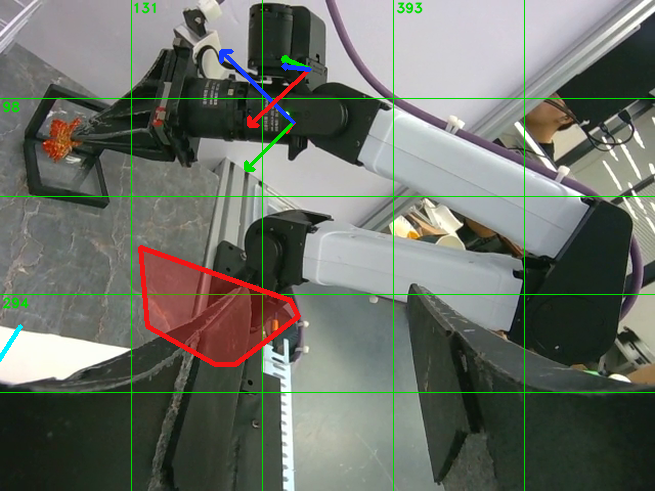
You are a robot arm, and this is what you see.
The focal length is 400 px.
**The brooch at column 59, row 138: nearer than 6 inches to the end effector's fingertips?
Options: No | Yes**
No

